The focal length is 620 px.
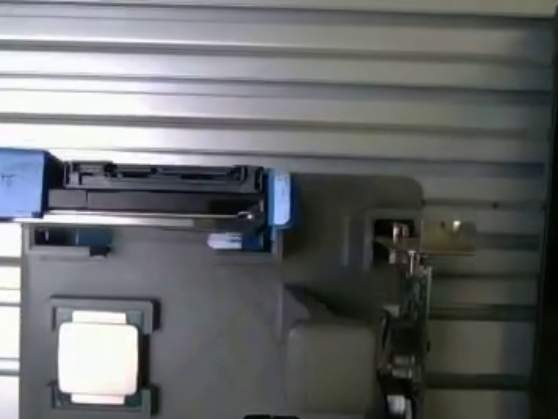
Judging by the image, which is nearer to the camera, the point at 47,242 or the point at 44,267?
the point at 47,242

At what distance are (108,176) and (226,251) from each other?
15.2 centimetres

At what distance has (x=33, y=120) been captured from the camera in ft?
1.113

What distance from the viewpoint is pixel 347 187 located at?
1.120 feet

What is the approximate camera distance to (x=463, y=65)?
1.166 feet

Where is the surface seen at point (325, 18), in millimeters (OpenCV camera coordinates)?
(25, -105, 352)

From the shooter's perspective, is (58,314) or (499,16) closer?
(58,314)

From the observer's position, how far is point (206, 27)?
348mm

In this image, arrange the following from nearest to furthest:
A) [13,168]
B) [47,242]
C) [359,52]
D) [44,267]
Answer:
[13,168] → [47,242] → [44,267] → [359,52]

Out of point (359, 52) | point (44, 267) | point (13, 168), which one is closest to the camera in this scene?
point (13, 168)

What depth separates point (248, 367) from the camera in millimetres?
332

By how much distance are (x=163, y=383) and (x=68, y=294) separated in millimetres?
72

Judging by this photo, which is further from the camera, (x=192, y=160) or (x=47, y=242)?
(x=192, y=160)

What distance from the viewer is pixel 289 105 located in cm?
34.9

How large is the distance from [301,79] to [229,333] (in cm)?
14.5

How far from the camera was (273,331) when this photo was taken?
33.4cm

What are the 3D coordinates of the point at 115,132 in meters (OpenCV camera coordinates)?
(-0.091, -0.043, 0.342)

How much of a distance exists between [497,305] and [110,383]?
0.219 meters

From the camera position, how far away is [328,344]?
0.197m

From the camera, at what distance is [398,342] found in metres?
0.275

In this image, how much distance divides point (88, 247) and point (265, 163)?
107 mm

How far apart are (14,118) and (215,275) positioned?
0.143 m

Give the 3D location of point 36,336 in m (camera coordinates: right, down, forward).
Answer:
(-0.133, 0.070, 0.325)
